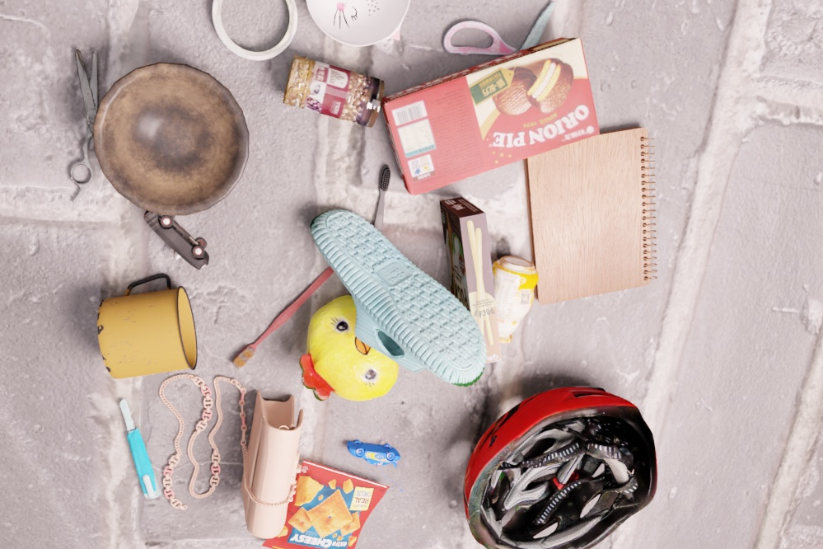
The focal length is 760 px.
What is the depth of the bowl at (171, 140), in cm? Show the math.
Edges: (92, 138), (249, 138)
Real size ~ 17.3 cm
Size in pixels = 249 - 92 = 157 px
Depth = focal length * real size / size in pixels = 760 * 17.3 / 157 = 83.7 cm
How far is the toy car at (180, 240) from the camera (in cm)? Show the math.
Edges: (145, 211), (208, 262)
Real size ~ 9.5 cm
Size in pixels = sqrt((208 - 145)**2 + (262 - 211)**2) = 81 px
Depth = focal length * real size / size in pixels = 760 * 9.5 / 81 = 89.1 cm
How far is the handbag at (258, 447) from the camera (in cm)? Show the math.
Edges: (259, 391), (259, 539)
Real size ~ 18.6 cm
Size in pixels = 539 - 391 = 148 px
Depth = focal length * real size / size in pixels = 760 * 18.6 / 148 = 95.5 cm
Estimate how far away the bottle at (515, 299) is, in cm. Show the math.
Edges: (505, 255), (510, 342)
Real size ~ 11.2 cm
Size in pixels = sqrt((510 - 505)**2 + (342 - 255)**2) = 87 px
Depth = focal length * real size / size in pixels = 760 * 11.2 / 87 = 97.8 cm
